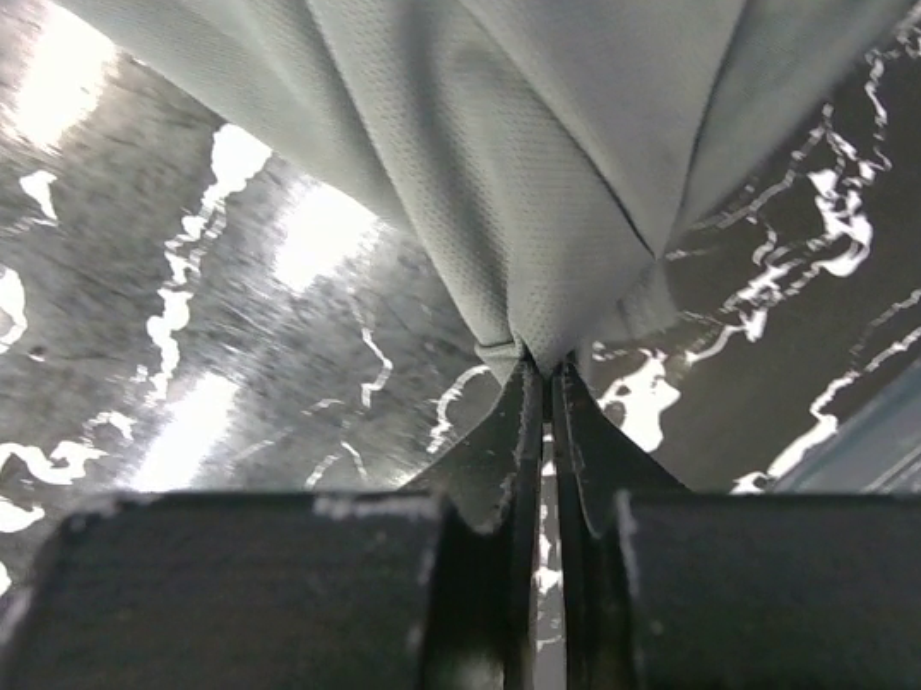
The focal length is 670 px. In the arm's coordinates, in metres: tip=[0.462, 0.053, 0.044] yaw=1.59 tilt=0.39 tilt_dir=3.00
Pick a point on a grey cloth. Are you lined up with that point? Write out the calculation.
Grey cloth: pixel (538, 64)
Where the gripper would land: (539, 301)
Offset right in the picture ~ 0.000 m
Offset up in the picture ~ 0.063 m
Picture right, in the arm's axes = (cos(yaw), sin(yaw)) = (cos(1.59), sin(1.59)) = (-0.019, 1.000)
Picture up, in the arm's axes = (-sin(yaw), cos(yaw)) = (-1.000, -0.019)
Move = offset right * picture right + offset up * picture up = 0.000 * (-0.019, 1.000) + 0.063 * (-1.000, -0.019) = (-0.063, -0.001) m
Target = tip + move = (0.462, 0.053) + (-0.063, -0.001) = (0.399, 0.052) m
Length of the move = sqrt((-0.063)**2 + (-0.001)**2) = 0.063 m
Lined up (within 0.02 m)? 0.063 >= 0.02, so no
